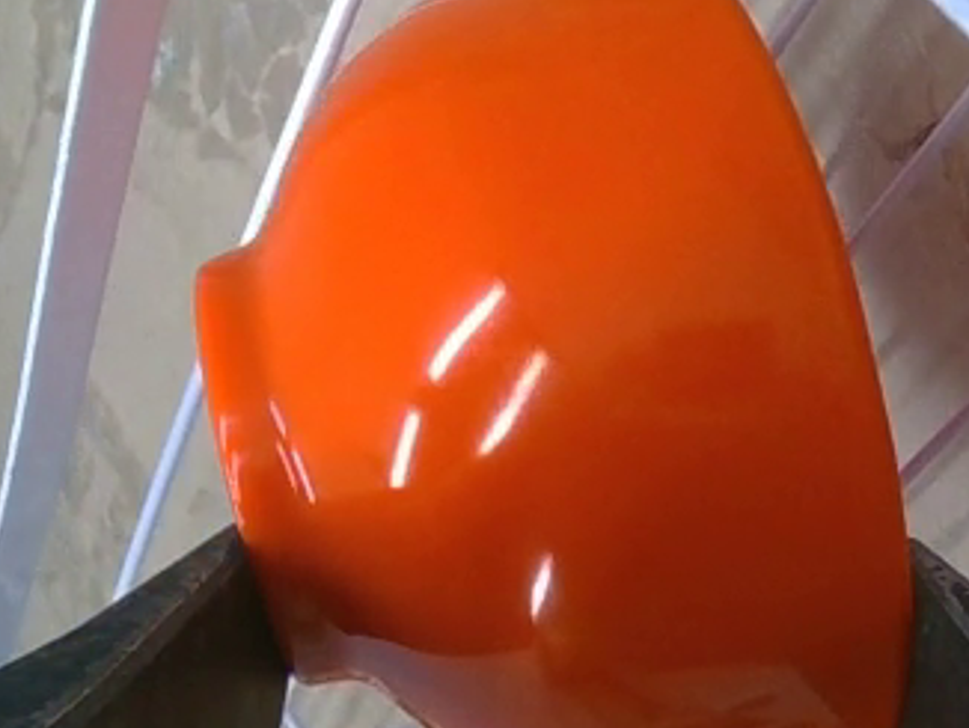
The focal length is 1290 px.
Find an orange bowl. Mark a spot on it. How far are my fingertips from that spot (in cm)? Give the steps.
Where the fingertips would meet: at (589, 551), depth ≈ 14.8 cm
Orange bowl: at (545, 384), depth ≈ 11.0 cm
Ahead = object depth − fingertip depth = 11.0 − 14.8 = -3.8 cm
Right of the fingertips ≈ -0.2 cm
Down from the fingertips ≈ -2.0 cm
Total distance = √(ahead² + right² + down²) = √((-3.8)² + (-0.2)² + (-2.0)²) = 4.3 cm
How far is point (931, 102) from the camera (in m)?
0.212
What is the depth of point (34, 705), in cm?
9.0
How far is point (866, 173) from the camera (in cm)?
22.4
